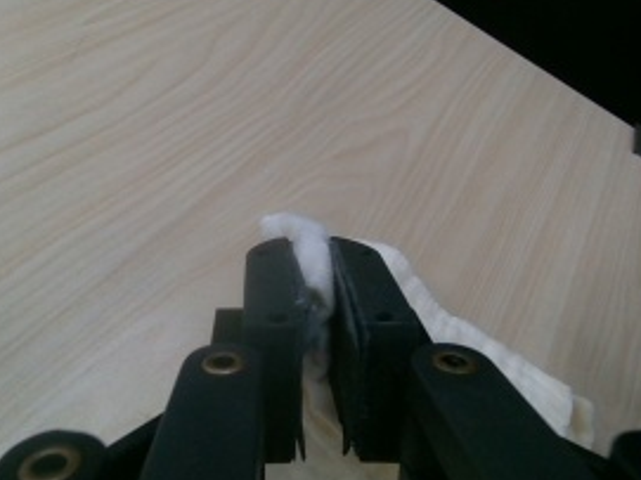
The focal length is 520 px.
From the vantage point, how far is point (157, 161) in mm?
250

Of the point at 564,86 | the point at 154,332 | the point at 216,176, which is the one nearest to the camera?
the point at 154,332

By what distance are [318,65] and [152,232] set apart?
185 millimetres

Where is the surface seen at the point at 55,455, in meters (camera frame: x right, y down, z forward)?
(-0.029, 0.023, 0.052)

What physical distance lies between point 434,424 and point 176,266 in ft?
0.58

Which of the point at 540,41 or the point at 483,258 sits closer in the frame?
the point at 483,258

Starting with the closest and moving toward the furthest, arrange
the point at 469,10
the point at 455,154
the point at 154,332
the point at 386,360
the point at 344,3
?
the point at 386,360 → the point at 154,332 → the point at 455,154 → the point at 344,3 → the point at 469,10

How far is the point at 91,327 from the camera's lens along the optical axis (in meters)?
0.19

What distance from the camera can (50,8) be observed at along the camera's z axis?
11.27 inches

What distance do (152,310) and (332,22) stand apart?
0.910ft

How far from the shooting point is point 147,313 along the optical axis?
0.665ft

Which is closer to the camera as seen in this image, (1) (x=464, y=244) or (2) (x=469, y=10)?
(1) (x=464, y=244)

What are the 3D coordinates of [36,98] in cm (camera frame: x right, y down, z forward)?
(-14.4, -7.2, 24.5)

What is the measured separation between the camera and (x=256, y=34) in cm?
34.5

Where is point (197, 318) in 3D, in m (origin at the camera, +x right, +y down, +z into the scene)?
(-0.052, 0.033, 0.210)

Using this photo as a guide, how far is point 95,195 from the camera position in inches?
8.87

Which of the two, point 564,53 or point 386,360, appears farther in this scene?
point 564,53

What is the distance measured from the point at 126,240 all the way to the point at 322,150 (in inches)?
5.11

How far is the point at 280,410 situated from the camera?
0.07 metres

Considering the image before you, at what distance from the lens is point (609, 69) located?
1.587 ft

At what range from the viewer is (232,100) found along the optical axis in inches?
11.70

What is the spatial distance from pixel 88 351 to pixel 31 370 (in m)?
0.02
